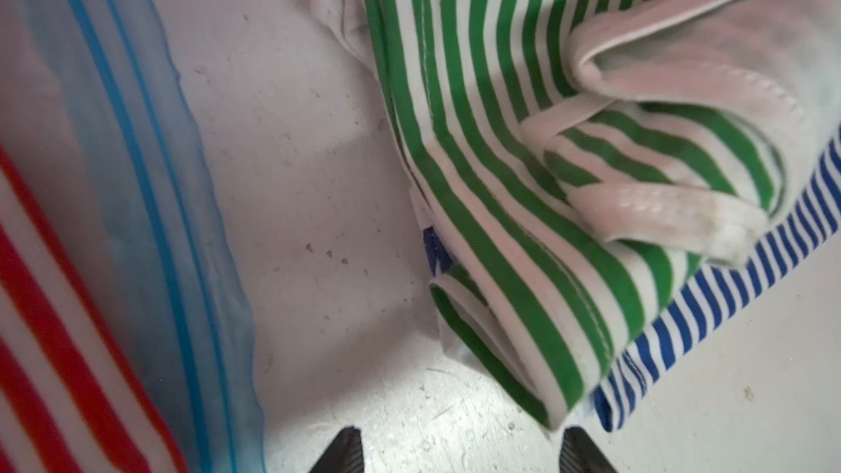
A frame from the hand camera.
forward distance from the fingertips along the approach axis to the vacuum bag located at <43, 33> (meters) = 0.047
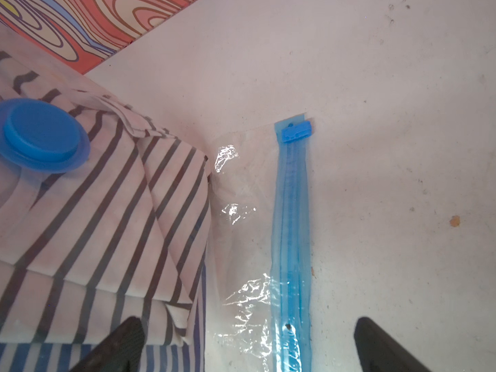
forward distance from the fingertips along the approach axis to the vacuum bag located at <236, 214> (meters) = 0.156
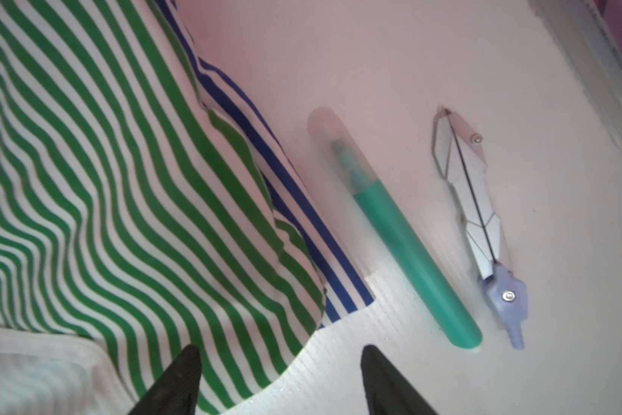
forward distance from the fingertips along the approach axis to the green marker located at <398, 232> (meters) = 0.047
